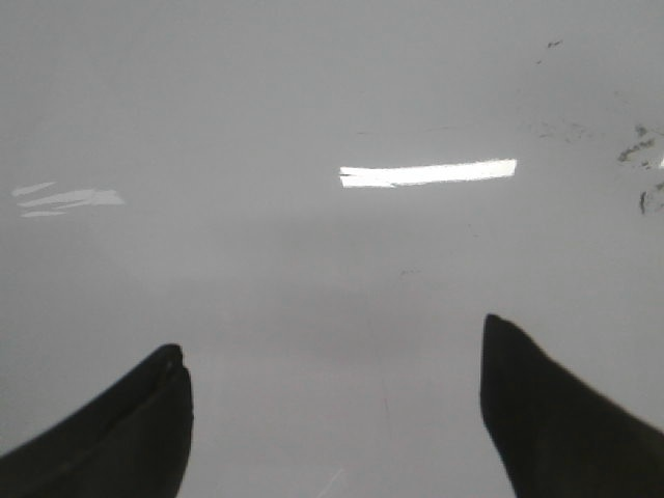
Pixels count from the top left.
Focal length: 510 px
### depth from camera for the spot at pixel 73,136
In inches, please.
15.0

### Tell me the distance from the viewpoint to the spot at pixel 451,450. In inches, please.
14.5

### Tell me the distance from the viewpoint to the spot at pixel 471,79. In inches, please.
13.6

